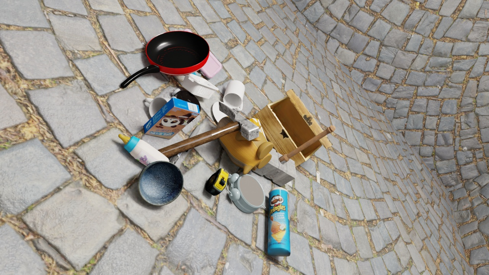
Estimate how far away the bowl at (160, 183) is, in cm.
89.1
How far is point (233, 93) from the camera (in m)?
1.34
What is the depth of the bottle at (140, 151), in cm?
91.9
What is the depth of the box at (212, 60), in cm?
135.4
